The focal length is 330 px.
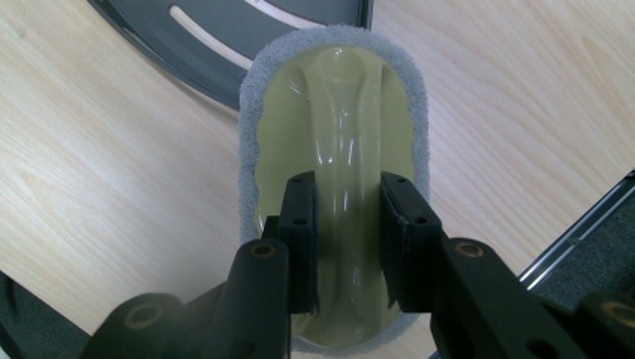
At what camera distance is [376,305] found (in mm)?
94

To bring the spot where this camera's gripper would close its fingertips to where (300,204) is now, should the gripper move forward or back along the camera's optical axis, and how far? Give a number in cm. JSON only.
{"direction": "back", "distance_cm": 2.8}

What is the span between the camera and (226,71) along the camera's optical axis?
0.230 meters

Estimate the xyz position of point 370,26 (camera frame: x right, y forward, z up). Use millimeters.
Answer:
(38, 230, 109)

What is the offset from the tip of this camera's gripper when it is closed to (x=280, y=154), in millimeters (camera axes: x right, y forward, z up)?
(-22, 8, 16)

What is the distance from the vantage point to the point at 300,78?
0.110 m

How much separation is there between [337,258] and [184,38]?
8.04 inches

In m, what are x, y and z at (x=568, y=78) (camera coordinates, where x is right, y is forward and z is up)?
(0.192, 0.246, 0.077)

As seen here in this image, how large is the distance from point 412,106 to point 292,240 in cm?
8.2

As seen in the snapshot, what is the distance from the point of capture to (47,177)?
237mm

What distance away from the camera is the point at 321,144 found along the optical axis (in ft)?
0.311

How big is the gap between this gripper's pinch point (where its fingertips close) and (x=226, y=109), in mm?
156

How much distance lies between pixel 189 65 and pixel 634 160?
353 millimetres

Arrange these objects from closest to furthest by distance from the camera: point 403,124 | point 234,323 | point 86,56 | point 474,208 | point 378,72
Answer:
point 234,323
point 378,72
point 403,124
point 86,56
point 474,208

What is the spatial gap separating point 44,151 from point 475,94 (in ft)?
1.051

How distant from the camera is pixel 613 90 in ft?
0.820

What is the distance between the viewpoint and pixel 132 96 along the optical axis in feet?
0.757

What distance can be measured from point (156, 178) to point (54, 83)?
0.094m

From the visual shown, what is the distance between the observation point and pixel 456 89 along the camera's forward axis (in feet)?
0.798

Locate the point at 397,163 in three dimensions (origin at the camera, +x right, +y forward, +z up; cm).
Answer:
(3.2, 12.8, 0.6)

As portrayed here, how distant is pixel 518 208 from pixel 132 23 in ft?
1.052

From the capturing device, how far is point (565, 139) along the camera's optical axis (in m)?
0.255

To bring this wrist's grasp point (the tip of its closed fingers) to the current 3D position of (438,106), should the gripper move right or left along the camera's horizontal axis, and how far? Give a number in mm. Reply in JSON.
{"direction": "right", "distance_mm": 82}

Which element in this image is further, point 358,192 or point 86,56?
point 86,56

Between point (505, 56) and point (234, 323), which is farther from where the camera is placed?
point (505, 56)

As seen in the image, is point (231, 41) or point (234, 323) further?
point (231, 41)

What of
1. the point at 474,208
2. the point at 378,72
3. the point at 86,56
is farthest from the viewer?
the point at 474,208
